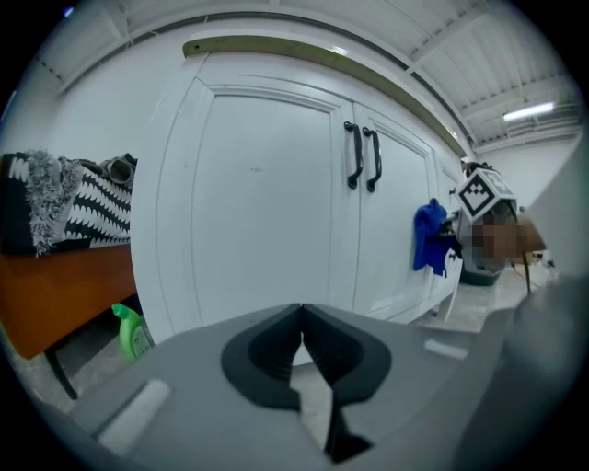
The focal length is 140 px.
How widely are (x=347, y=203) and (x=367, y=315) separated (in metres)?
0.211

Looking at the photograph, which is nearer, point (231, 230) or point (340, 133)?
point (231, 230)

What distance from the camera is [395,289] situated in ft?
0.801

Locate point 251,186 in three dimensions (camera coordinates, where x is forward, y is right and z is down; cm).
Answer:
(16.6, -5.8, -6.2)

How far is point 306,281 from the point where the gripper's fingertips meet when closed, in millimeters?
82

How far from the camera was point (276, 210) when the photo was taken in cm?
17.6

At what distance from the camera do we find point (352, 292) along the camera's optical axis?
213 millimetres

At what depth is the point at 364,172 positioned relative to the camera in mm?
205

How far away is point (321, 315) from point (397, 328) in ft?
0.150

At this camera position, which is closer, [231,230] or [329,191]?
[231,230]

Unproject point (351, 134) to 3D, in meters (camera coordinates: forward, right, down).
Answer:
(0.197, 0.092, -0.172)

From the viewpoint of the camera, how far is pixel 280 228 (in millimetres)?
178

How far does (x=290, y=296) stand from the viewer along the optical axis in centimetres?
18.7

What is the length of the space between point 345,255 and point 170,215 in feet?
0.813

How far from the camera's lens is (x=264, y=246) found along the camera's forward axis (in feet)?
0.571

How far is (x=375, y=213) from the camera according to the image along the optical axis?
8.49 inches

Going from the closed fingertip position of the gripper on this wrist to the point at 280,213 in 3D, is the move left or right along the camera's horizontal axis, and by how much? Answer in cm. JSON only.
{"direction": "left", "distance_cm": 3.0}

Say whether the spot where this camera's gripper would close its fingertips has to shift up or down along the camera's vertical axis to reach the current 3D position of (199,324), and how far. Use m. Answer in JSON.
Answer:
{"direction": "down", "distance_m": 0.074}

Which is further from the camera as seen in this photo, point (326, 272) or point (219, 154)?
point (326, 272)

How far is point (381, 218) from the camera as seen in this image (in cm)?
22.0

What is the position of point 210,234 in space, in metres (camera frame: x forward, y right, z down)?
(0.155, -0.107, -0.002)

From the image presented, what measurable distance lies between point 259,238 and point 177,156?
0.515 feet

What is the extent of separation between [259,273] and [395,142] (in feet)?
1.197

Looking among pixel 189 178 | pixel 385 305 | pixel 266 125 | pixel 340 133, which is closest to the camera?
pixel 189 178

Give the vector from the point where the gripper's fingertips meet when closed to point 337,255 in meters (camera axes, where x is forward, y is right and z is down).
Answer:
(0.091, 0.052, -0.024)

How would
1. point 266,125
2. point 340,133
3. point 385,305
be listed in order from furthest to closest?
point 385,305 > point 340,133 > point 266,125

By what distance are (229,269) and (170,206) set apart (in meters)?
0.112
